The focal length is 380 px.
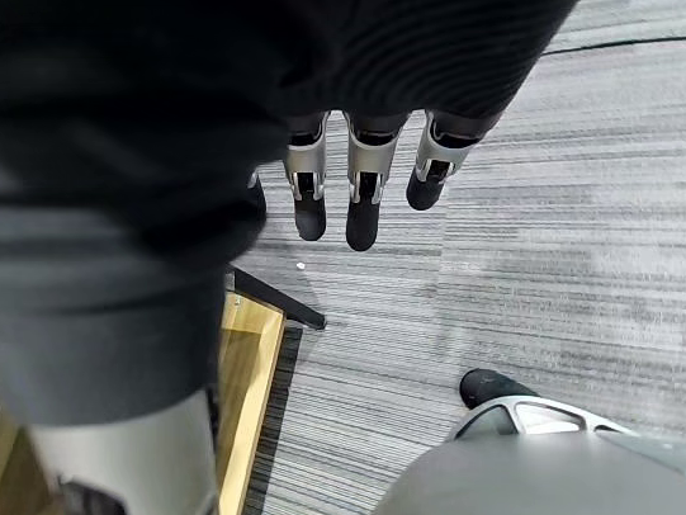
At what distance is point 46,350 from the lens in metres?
0.043

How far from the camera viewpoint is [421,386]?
0.570 m

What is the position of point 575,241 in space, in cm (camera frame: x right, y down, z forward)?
(33.2, -2.2, 55.4)

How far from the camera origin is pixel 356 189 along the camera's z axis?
15.4 centimetres

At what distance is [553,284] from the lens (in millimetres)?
547

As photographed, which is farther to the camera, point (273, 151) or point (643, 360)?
point (643, 360)

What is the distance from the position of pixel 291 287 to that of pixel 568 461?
59.9 centimetres

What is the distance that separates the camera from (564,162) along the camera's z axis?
0.596 metres

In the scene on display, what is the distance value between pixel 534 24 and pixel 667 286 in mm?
588

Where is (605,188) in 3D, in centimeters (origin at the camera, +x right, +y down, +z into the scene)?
(38.2, -10.1, 56.3)

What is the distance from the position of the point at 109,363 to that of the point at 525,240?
61.6cm

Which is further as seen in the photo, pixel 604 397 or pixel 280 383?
pixel 280 383

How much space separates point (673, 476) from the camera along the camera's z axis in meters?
0.142

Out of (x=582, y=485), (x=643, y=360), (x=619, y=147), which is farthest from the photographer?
(x=619, y=147)

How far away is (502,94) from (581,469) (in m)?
0.131

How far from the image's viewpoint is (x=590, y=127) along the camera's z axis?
60.0cm

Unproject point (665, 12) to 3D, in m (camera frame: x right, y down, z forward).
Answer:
(0.520, -0.397, 0.613)

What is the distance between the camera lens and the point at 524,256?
574mm

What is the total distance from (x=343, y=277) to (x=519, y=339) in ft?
0.965

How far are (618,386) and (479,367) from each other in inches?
6.41

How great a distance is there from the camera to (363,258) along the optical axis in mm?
676

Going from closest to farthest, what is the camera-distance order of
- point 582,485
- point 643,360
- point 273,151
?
point 273,151, point 582,485, point 643,360

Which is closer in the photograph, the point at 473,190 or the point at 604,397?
the point at 604,397
